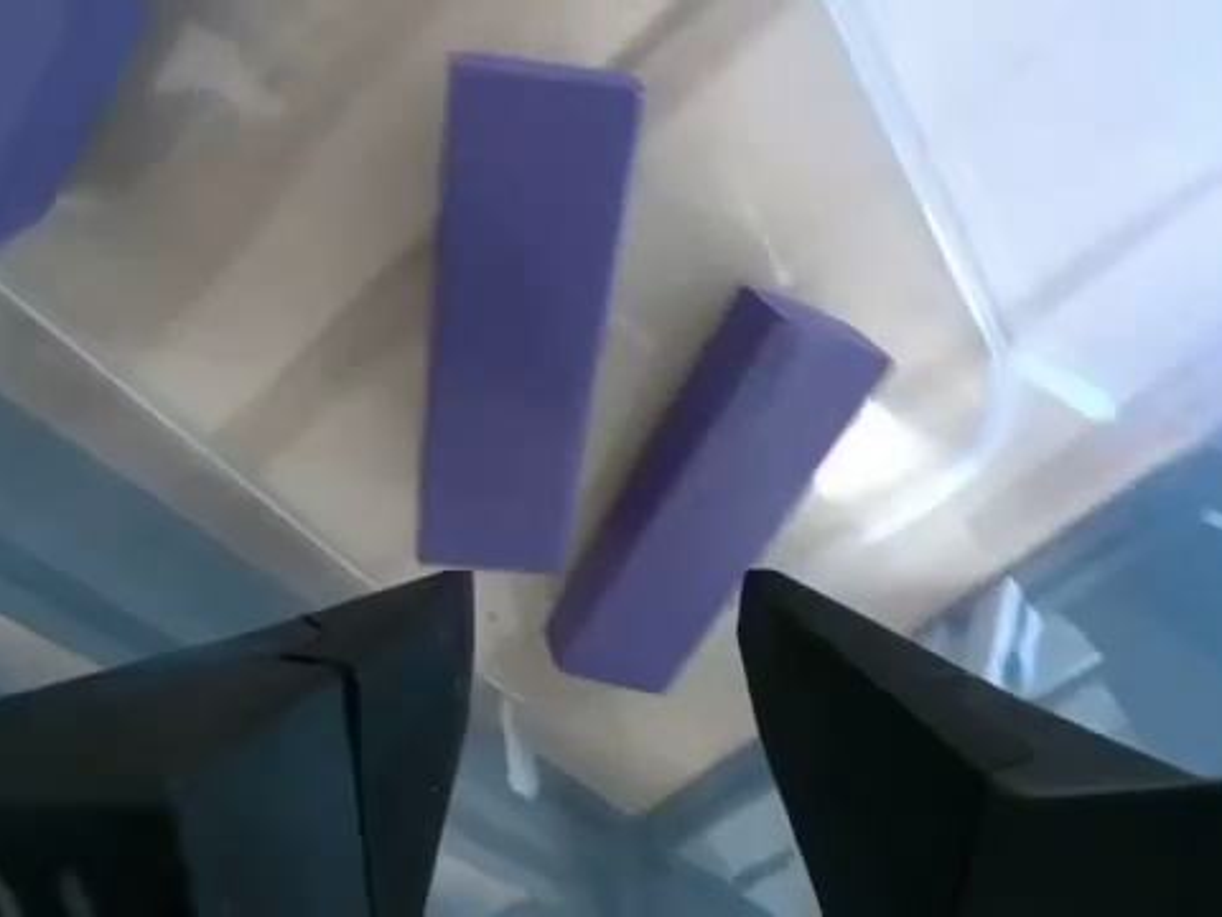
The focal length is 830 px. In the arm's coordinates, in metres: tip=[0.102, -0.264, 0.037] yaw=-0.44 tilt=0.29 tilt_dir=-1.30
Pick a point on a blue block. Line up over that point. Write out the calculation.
Blue block: pixel (1, 67)
Going straight down, the gripper lands at: (570, 515)
Offset right in the image ≈ -0.061 m
Offset up in the image ≈ 0.065 m
Image right, in the arm's axes = (cos(yaw), sin(yaw)) = (cos(-0.44), sin(-0.44)) = (0.905, -0.426)
Image up, in the arm's axes = (-sin(yaw), cos(yaw)) = (0.426, 0.905)
Move = offset right × image right + offset up × image up = -0.061 × (0.905, -0.426) + 0.065 × (0.426, 0.905) = (-0.028, 0.085) m
Target = tip + move = (0.102, -0.264) + (-0.028, 0.085) = (0.074, -0.179) m
Distance to move = √((-0.028)² + 0.085²) = 0.089 m
Lined up before the move (within 0.02 m)? 0.089 ≥ 0.02, so no
